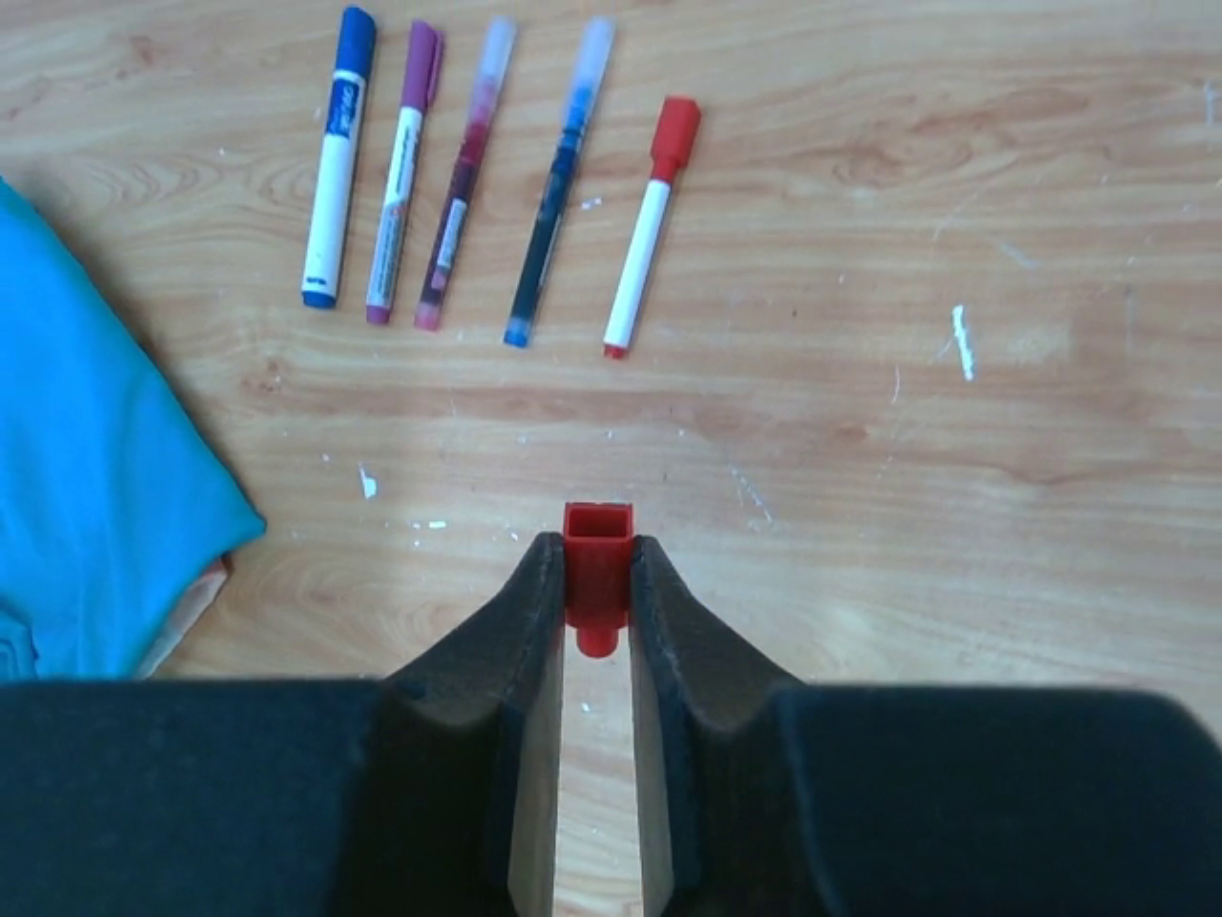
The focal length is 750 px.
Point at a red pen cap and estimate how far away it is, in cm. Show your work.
Location: (680, 113)
Edge pixels: (664, 179), (684, 98)
Size in pixels = √((684 - 664)² + (179 - 98)²) = 83 px
Physical size ≈ 3.2 cm
Depth = focal length × physical size / size in pixels = 750 × 3.2 / 83 = 28.9 cm
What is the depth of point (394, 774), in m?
0.040
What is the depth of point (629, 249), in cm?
29.5
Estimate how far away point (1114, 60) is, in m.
0.246
